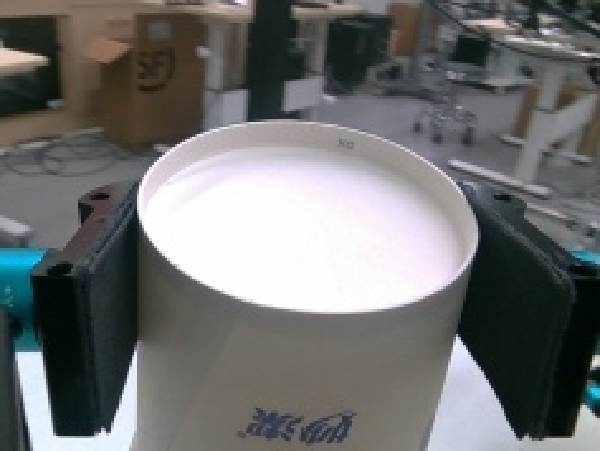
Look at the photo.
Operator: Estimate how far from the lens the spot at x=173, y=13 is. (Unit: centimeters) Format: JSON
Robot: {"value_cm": 248.8}
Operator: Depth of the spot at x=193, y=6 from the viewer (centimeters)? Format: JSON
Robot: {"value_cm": 221.9}
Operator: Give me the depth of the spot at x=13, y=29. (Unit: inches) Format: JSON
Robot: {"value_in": 93.8}
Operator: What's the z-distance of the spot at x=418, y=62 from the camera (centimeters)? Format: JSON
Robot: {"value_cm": 484.7}
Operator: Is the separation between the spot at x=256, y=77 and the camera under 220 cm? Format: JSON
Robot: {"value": true}
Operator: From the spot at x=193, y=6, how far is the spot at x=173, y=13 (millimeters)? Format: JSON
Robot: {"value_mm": 318}
